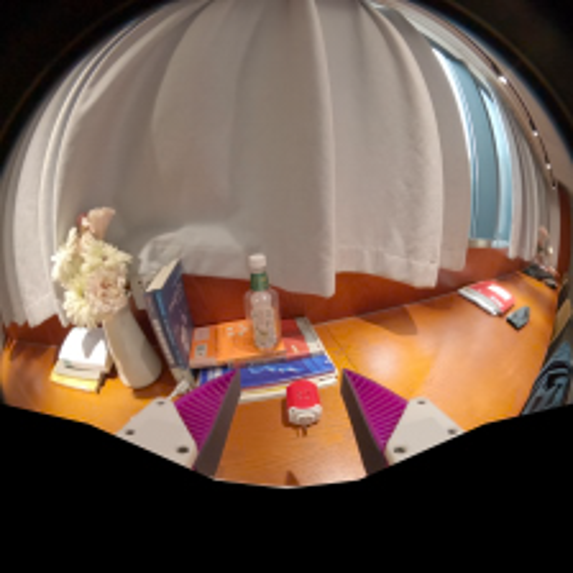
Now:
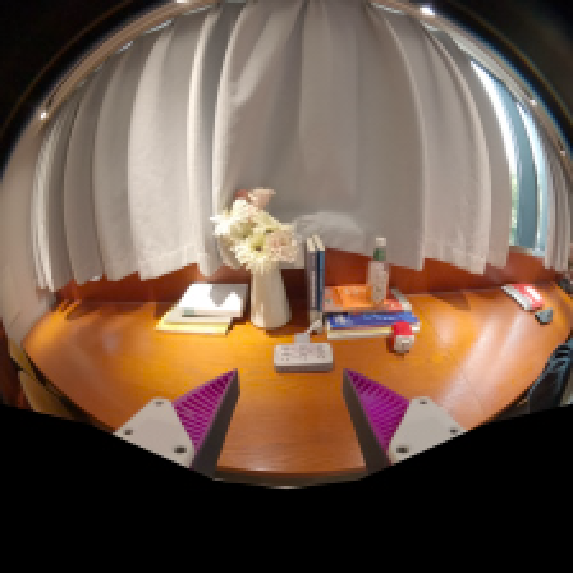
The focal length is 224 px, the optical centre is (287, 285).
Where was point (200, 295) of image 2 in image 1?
[76, 343]
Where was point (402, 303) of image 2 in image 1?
[310, 342]
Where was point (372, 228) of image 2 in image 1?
[255, 242]
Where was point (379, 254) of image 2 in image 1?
[259, 281]
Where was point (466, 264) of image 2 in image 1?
[408, 275]
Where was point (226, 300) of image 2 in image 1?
[93, 351]
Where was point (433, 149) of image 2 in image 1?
[351, 120]
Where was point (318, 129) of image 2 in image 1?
[176, 115]
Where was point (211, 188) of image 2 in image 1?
[54, 219]
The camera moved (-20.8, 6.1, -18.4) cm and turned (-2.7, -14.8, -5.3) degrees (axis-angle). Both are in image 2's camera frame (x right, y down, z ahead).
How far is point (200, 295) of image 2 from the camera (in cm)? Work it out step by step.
Same point in image 1: (76, 343)
Lens distortion: too large to triangulate
Estimated depth: about 73.2 cm
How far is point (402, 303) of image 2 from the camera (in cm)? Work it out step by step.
Same point in image 1: (310, 342)
Lens distortion: too large to triangulate
Estimated depth: about 66.9 cm
